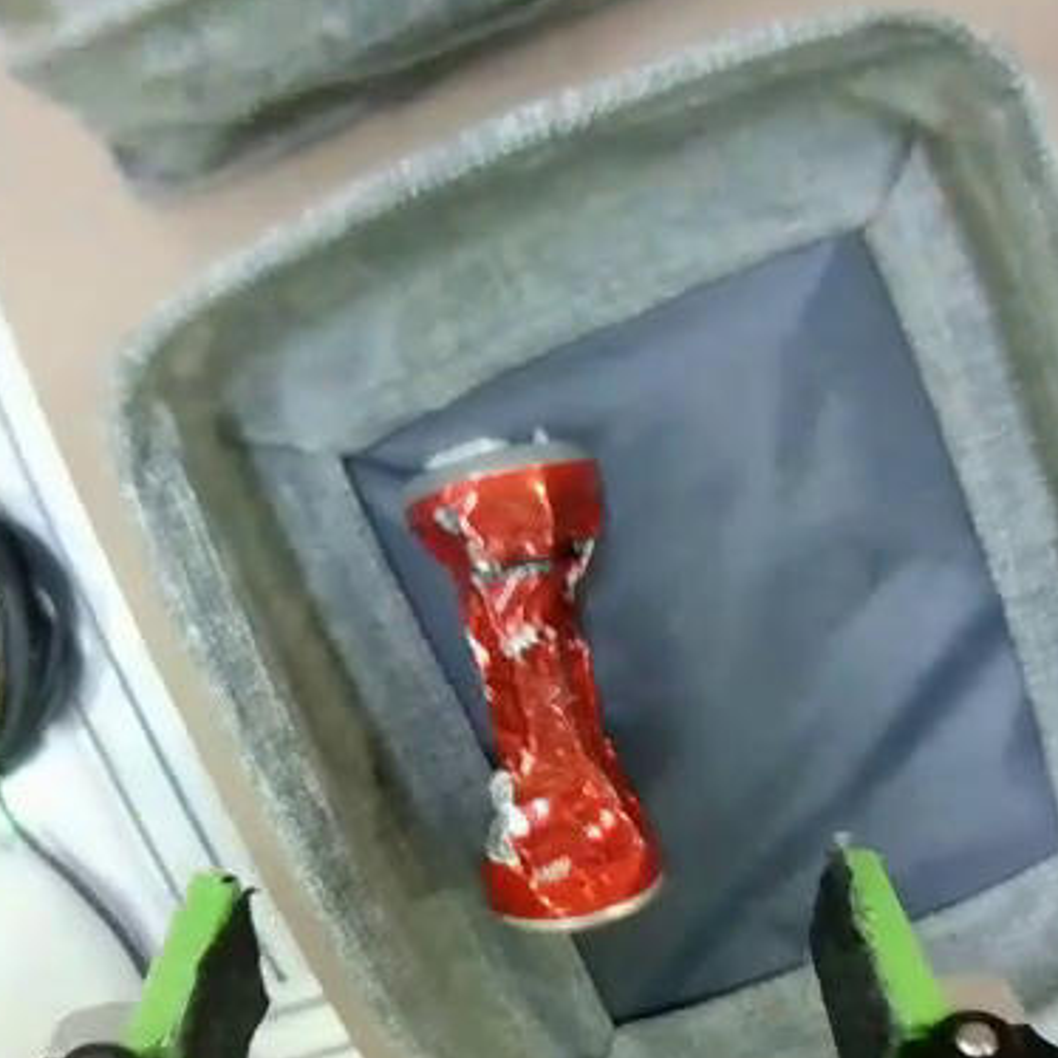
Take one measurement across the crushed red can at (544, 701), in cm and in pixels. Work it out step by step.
Actual size ≈ 12.7 cm
Edge pixels: (493, 445), (590, 927)
Size in the image = √((590 − 493)² + (927 − 445)²) = 492 px
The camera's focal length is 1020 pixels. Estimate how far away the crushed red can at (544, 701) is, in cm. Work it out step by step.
Depth = focal length × actual size / size in the image = 1020 × 12.7 / 492 = 26.3 cm
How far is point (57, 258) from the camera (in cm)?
29.7
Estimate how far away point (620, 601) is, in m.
0.29
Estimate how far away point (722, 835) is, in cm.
30.2
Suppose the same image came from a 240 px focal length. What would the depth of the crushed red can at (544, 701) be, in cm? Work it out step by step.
Depth = focal length × actual size / size in the image = 240 × 12.7 / 492 = 6.2 cm
